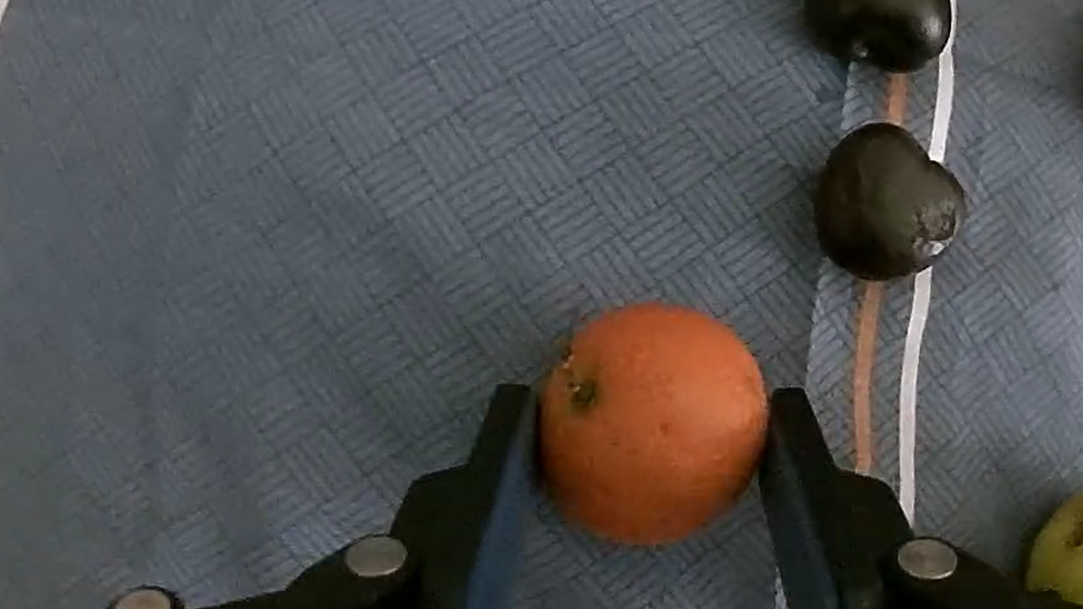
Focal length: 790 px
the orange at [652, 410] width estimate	3.1 cm
